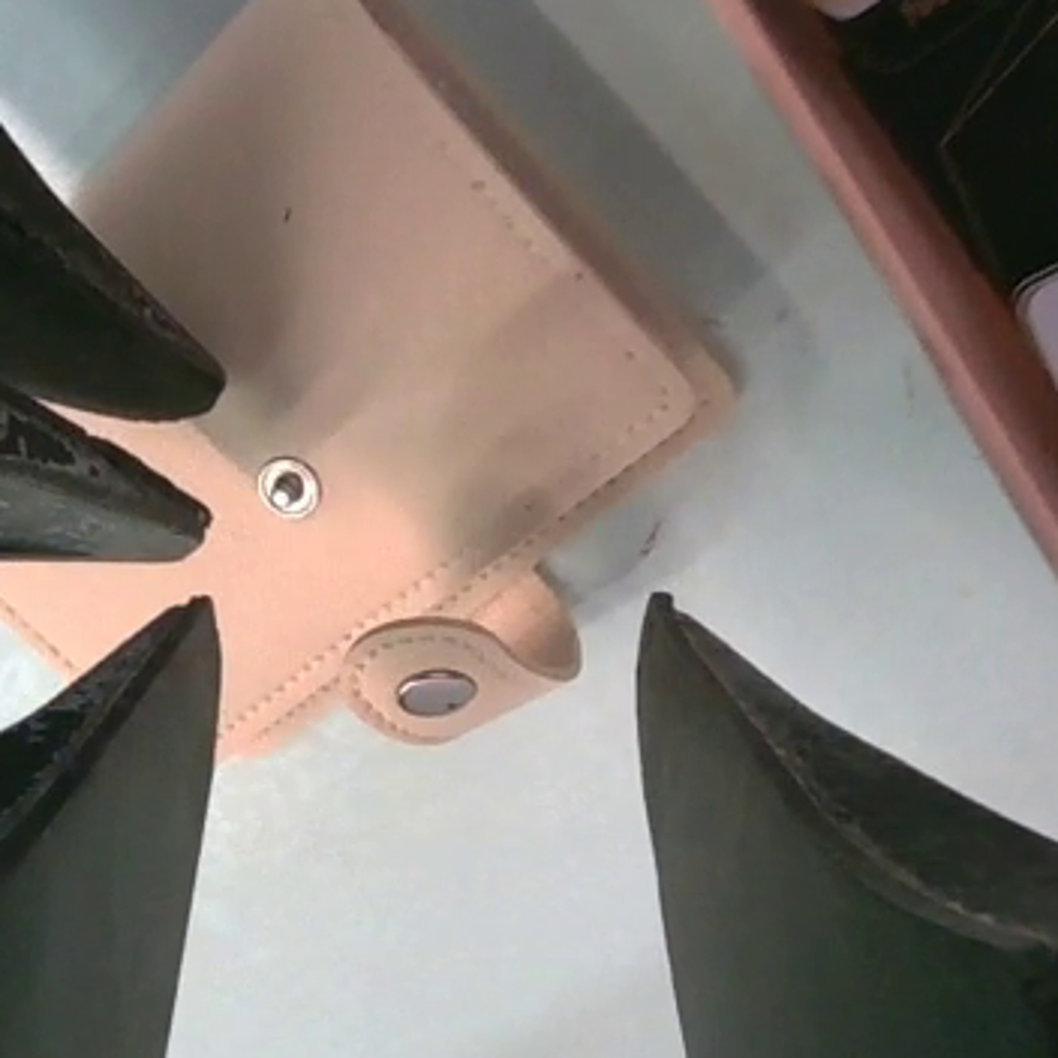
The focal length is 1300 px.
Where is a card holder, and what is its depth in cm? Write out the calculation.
Pixel: (476, 380)
Opposite edges: (78, 197), (575, 643)
Size in the image = √((575 − 78)² + (643 − 197)²) = 668 px
Real size ≈ 9.0 cm
Distance from the camera = focal length × real size / size in the image = 1300 × 9.0 / 668 = 17.5 cm
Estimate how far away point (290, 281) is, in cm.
16.2
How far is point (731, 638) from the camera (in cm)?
19.0
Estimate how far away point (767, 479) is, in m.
0.178
